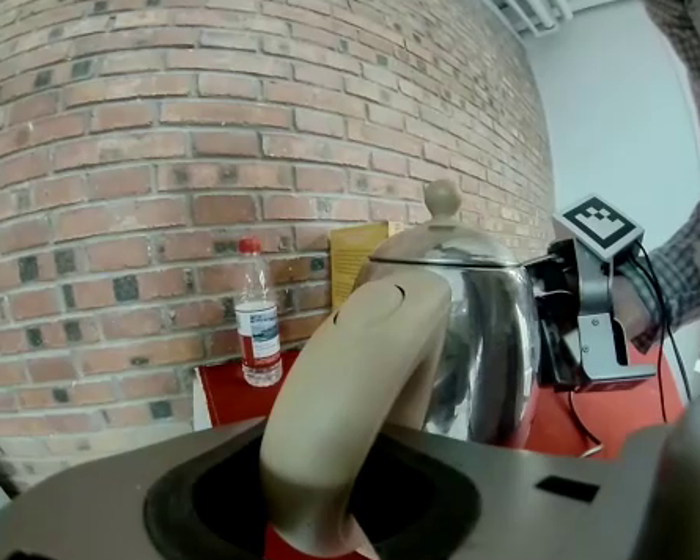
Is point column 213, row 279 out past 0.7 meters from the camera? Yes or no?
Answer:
no
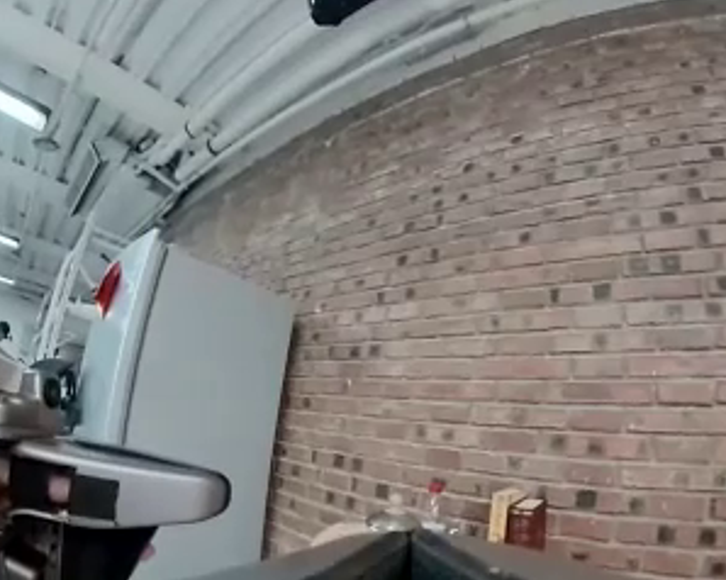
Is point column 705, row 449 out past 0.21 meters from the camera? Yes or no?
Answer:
yes
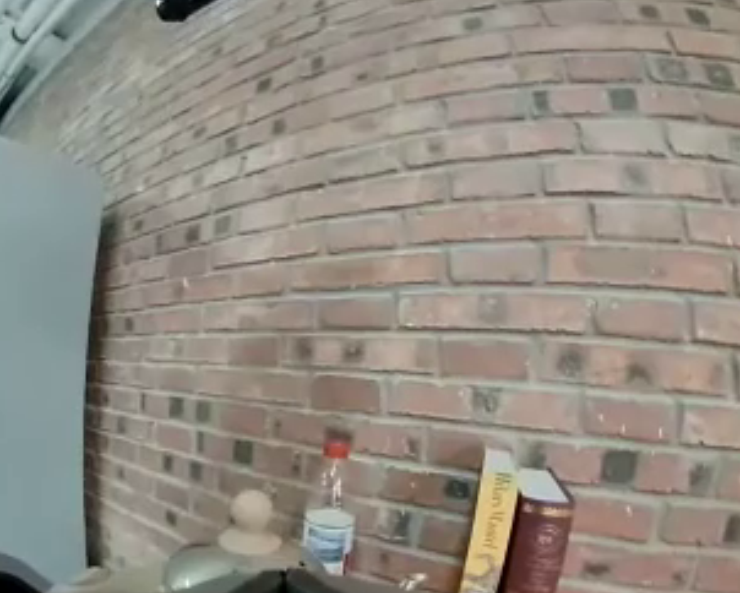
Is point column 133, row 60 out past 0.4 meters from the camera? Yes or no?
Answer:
yes
